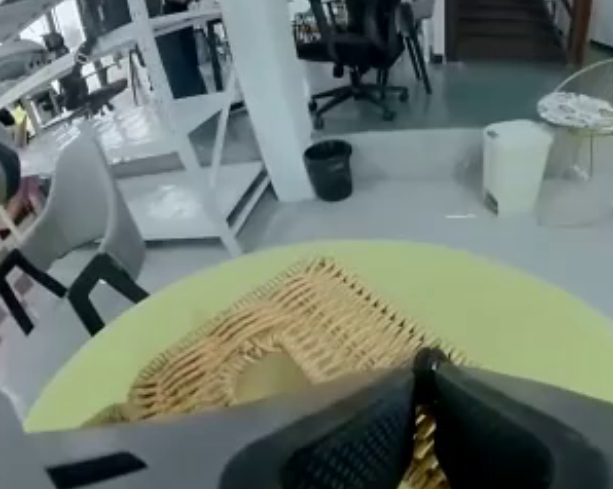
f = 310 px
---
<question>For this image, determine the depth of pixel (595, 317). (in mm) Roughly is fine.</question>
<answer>178</answer>
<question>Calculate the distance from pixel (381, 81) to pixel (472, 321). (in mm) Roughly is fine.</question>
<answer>2038</answer>
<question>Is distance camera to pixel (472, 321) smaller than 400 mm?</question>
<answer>Yep</answer>
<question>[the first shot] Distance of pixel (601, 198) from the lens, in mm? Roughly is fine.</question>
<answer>1090</answer>
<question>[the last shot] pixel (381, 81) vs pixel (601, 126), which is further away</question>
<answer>pixel (381, 81)</answer>
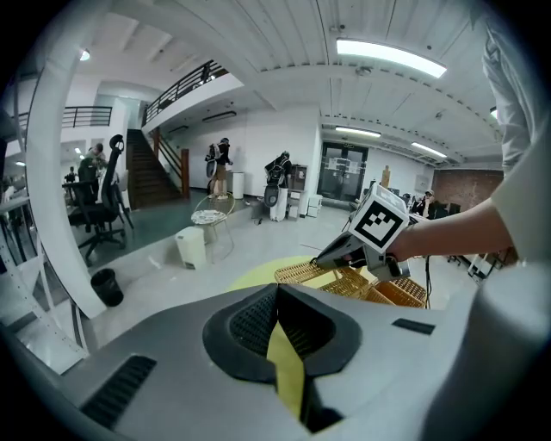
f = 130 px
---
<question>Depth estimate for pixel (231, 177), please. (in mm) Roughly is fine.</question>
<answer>3682</answer>
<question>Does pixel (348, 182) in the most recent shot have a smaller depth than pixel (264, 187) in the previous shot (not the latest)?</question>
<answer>Nope</answer>
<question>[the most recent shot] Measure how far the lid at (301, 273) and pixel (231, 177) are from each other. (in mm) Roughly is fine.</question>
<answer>3940</answer>
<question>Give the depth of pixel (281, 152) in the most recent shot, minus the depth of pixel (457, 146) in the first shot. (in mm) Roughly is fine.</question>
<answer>1575</answer>
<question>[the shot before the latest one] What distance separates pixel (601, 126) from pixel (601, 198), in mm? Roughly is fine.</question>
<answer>547</answer>
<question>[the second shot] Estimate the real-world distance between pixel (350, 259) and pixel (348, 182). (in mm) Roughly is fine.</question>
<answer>5240</answer>
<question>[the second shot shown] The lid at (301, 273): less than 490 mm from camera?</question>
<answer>Yep</answer>
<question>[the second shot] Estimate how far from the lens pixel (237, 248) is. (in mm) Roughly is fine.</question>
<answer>1765</answer>
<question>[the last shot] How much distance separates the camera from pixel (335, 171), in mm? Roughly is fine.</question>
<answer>4527</answer>
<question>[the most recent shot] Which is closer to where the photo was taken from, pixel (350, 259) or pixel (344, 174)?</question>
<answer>pixel (350, 259)</answer>
